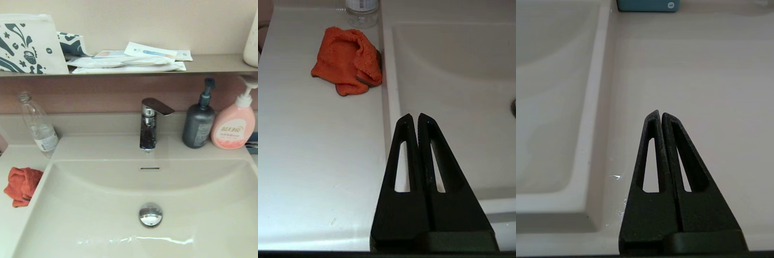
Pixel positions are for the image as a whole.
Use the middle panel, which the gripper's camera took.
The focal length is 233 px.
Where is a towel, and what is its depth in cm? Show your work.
Pixel: (347, 66)
Edges: (340, 94), (362, 32)
Size in the image = √((362 - 340)² + (94 - 32)²) = 66 px
Actual size ≈ 10.6 cm
Depth = focal length × actual size / size in the image = 233 × 10.6 / 66 = 37.4 cm
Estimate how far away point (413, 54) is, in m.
0.453
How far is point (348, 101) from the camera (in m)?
0.390
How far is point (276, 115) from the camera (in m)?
0.365
